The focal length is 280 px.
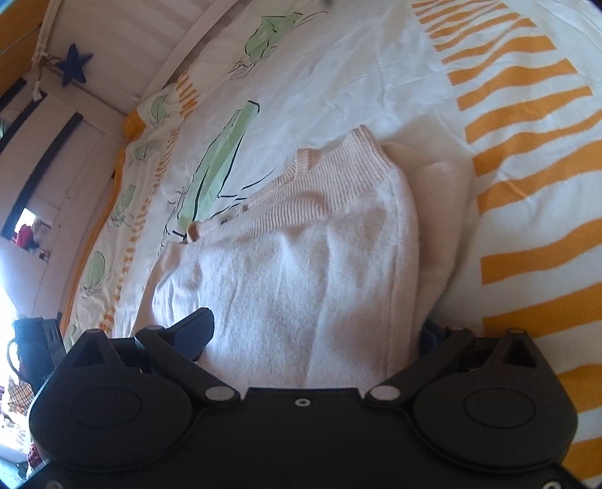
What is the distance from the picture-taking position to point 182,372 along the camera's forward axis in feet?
0.21

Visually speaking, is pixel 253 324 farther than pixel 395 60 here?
No

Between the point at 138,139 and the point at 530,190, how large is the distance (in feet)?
4.33

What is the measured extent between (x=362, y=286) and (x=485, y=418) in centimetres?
9.3

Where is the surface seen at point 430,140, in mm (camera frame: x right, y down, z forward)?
(79, -65, 154)

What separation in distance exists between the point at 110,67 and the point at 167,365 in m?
1.53

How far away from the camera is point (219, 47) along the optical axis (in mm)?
763

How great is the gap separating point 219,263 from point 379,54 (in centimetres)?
26.5

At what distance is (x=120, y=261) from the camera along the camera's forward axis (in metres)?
0.71

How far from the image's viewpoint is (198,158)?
55.2cm

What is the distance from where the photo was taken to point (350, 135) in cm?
19.0

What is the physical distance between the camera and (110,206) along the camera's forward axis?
3.098 feet

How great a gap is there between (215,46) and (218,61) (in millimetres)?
62

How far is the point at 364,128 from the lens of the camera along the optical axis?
182 millimetres

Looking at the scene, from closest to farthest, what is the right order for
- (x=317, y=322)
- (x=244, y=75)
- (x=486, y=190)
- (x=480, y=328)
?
(x=480, y=328), (x=486, y=190), (x=317, y=322), (x=244, y=75)

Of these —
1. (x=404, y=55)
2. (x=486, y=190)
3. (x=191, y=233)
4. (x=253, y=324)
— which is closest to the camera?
(x=486, y=190)

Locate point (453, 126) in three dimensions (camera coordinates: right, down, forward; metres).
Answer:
(0.093, -0.074, 0.145)

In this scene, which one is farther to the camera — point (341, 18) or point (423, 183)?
point (341, 18)

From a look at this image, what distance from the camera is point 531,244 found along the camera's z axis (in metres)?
0.09

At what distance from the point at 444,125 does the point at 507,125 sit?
0.04 metres

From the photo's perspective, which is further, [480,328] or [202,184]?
[202,184]

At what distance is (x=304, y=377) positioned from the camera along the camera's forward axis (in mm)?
138

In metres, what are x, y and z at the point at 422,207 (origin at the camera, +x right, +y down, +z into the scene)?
(0.057, -0.019, 0.127)
